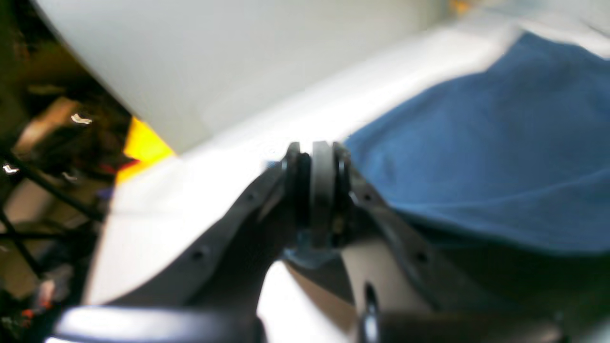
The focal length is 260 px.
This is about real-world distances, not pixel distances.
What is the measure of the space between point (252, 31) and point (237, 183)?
30.4cm

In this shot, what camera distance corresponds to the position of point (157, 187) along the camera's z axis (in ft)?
1.90

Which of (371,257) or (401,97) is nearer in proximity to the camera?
(371,257)

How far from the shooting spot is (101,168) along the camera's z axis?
718mm

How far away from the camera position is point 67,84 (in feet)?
2.79

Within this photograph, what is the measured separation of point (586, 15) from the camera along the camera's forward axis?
469 millimetres

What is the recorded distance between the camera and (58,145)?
71.4 centimetres

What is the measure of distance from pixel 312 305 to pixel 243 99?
1.524 feet

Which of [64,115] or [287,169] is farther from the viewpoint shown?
[64,115]

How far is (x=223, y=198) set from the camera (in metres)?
0.48

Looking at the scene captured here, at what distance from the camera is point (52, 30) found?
16.55 inches

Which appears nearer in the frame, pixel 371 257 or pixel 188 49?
pixel 371 257

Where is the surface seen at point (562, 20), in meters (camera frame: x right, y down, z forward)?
(0.479, -0.293, 0.480)

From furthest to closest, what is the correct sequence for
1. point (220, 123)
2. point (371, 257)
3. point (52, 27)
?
1. point (220, 123)
2. point (52, 27)
3. point (371, 257)

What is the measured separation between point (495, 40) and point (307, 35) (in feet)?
1.23

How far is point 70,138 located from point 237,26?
0.61 m

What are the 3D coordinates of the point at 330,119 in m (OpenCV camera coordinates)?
(0.040, -0.109, 0.521)

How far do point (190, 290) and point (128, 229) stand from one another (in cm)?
58.9

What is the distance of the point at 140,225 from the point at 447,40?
74.9 cm

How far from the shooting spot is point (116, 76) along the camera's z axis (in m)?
0.48

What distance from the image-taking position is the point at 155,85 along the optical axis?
0.52 m

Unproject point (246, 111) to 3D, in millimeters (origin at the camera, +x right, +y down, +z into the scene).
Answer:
(-152, -149, 616)

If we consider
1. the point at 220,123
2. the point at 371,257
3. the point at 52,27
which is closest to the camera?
the point at 371,257
